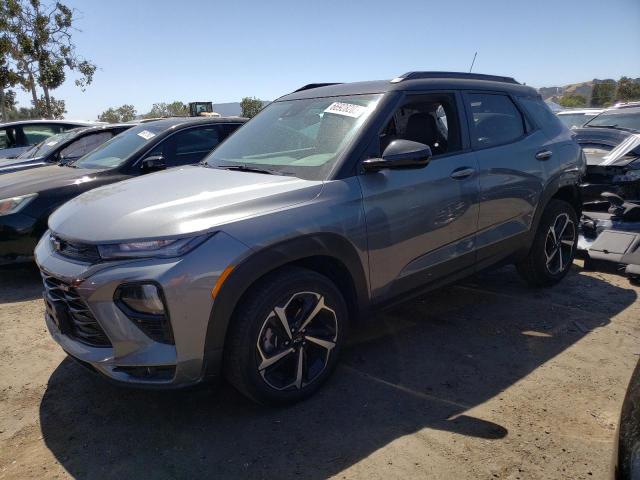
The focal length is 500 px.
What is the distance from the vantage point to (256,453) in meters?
2.47

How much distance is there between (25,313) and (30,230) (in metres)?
0.90

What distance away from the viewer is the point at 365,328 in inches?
154

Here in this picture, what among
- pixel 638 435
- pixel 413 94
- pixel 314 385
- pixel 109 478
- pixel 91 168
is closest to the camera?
pixel 638 435

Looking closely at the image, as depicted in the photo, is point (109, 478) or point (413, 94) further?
point (413, 94)

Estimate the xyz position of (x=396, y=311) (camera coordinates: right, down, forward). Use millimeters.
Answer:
(655, 612, 4246)

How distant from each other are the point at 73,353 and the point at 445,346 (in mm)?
2413

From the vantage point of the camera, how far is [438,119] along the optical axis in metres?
3.91

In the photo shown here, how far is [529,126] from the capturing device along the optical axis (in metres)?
4.28

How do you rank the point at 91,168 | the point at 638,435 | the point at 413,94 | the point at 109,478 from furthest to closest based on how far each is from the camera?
the point at 91,168 → the point at 413,94 → the point at 109,478 → the point at 638,435

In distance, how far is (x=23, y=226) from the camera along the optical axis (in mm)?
4863

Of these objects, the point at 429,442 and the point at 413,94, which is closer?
the point at 429,442

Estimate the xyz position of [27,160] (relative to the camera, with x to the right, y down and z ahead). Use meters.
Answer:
(-4.85, -1.32, 8.23)

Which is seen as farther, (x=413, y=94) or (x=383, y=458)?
(x=413, y=94)

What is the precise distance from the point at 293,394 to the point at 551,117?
3.50m

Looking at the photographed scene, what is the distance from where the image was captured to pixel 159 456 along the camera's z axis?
2.48 m

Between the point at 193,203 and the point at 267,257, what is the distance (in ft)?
1.69

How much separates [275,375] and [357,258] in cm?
82

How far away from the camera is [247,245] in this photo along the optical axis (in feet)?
8.12

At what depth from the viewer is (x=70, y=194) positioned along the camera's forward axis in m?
5.16

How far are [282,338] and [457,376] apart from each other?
1207 mm

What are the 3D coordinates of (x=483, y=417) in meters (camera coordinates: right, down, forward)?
(0.90, 0.97, 2.72)

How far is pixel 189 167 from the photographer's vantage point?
3.72 m
